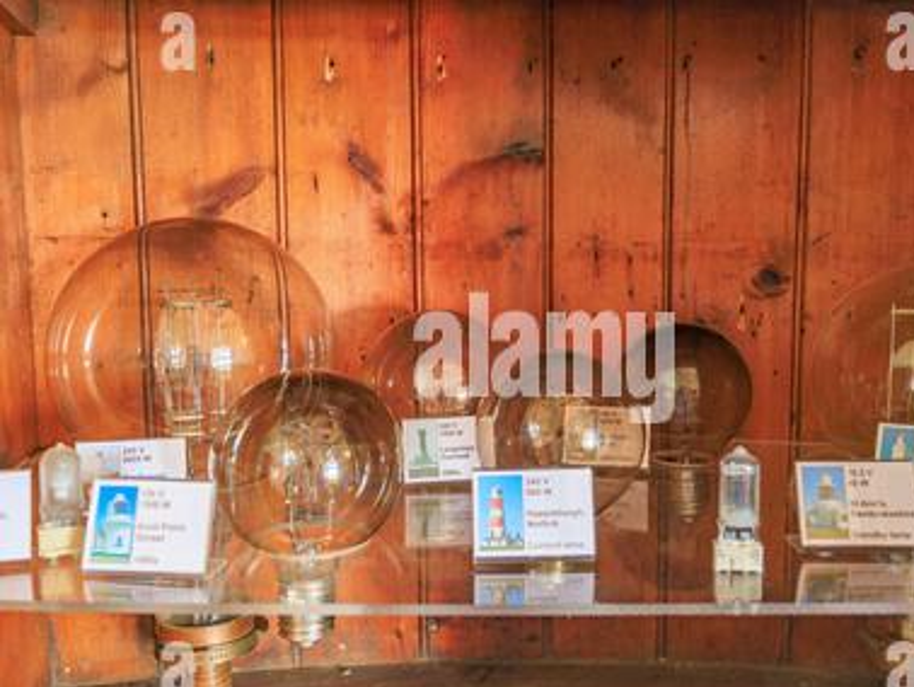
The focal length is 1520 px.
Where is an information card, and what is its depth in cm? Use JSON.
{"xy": [148, 528], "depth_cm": 118.6}
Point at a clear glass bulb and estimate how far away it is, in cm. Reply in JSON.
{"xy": [177, 330], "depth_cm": 128.7}
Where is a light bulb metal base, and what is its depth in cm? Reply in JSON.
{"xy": [209, 649], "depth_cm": 130.0}
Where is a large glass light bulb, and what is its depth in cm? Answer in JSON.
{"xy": [308, 480], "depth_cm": 119.2}
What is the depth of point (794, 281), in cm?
150.0
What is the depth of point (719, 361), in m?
1.437
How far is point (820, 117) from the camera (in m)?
1.480
